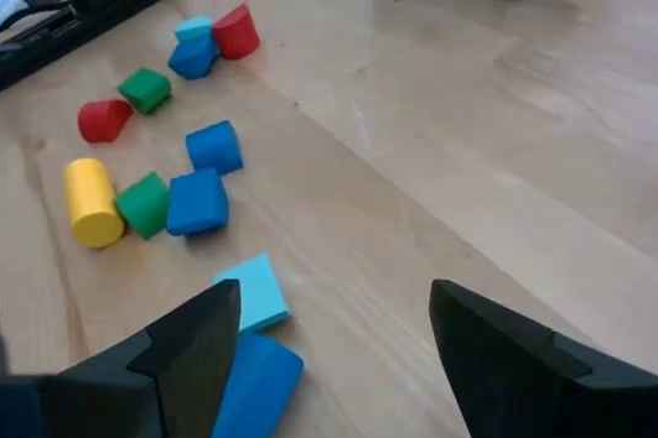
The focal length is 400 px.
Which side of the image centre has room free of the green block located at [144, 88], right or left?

right

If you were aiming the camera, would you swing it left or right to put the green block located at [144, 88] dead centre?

left

